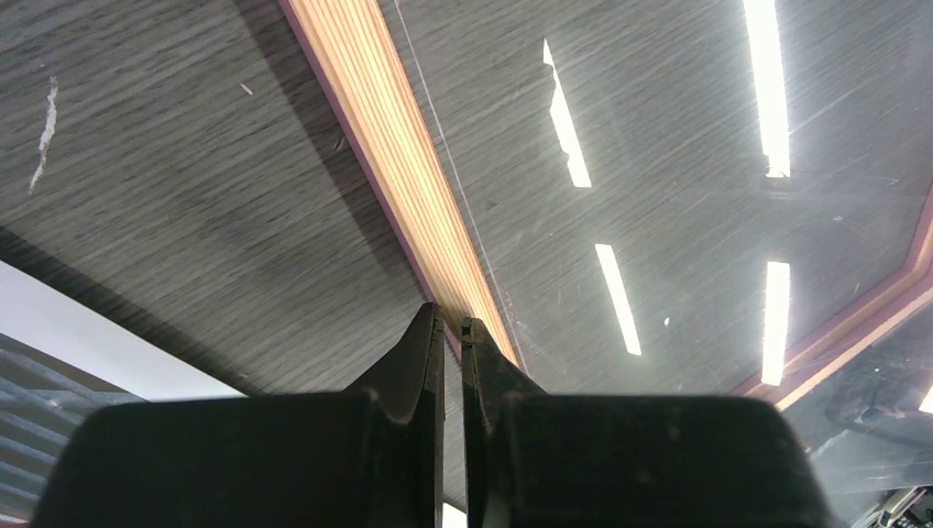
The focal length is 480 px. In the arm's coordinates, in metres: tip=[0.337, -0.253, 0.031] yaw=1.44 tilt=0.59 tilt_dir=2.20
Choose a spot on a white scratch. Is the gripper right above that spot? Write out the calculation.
White scratch: at (53, 94)
Spot straight below the gripper: (441, 305)
Error right in the image: about -0.084 m
Error up in the image: about 0.072 m
Image right, in the arm's axes = (cos(yaw), sin(yaw)) = (cos(1.44), sin(1.44)) = (0.130, 0.991)
Image up, in the arm's axes = (-sin(yaw), cos(yaw)) = (-0.991, 0.130)
Move = error right * image right + error up * image up = -0.084 * (0.130, 0.991) + 0.072 * (-0.991, 0.130) = (-0.082, -0.074) m
New position = tip + move = (0.337, -0.253) + (-0.082, -0.074) = (0.255, -0.327) m
Length of the move = sqrt((-0.082)^2 + (-0.074)^2) = 0.110 m
Lined up (within 0.02 m)? 0.110 >= 0.02, so no
